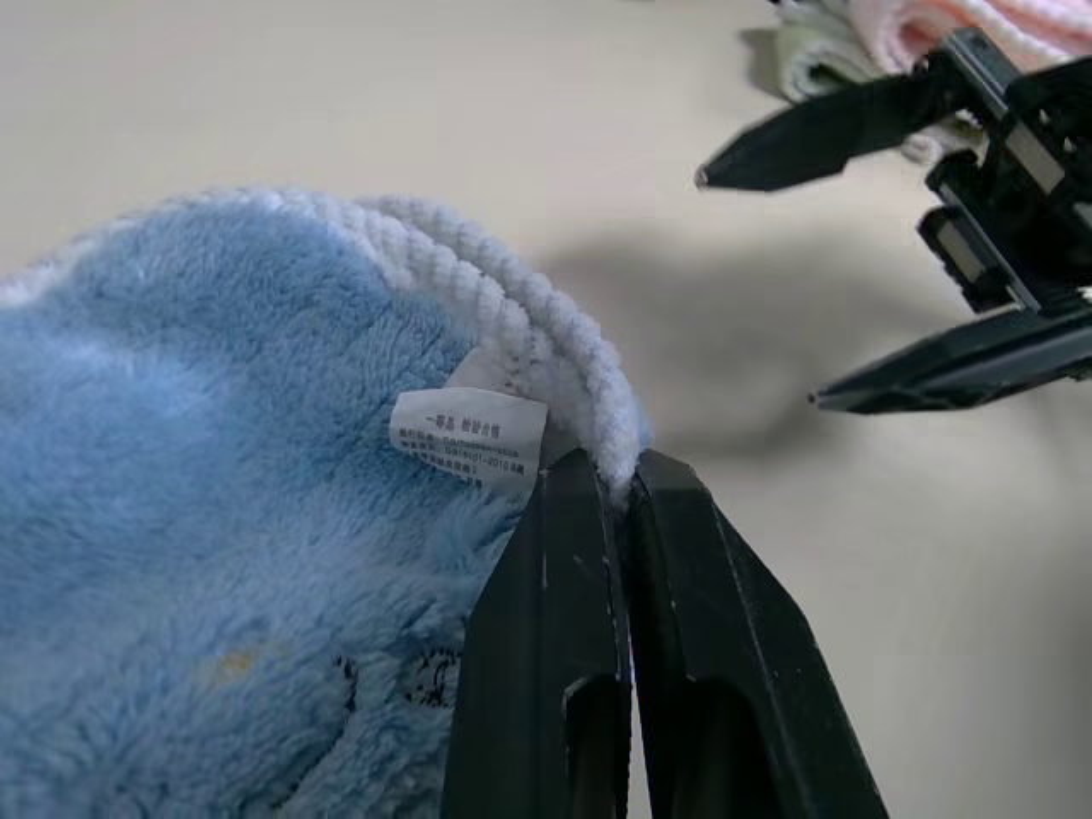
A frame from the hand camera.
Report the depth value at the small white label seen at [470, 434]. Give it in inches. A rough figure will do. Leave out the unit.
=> 4
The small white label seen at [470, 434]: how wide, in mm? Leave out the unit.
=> 15
